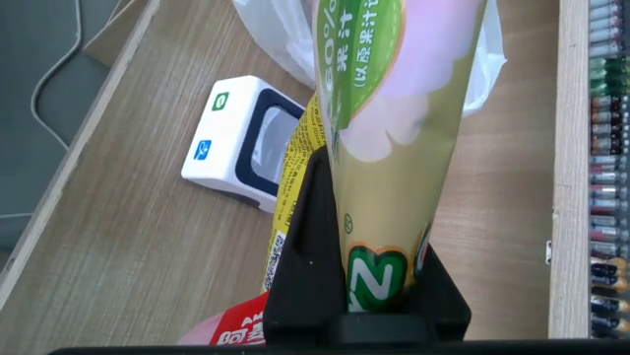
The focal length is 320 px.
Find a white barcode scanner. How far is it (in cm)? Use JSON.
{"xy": [250, 114], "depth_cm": 25.6}
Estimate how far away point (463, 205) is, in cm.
48.2
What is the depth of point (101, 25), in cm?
79.4
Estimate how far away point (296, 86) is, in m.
0.361
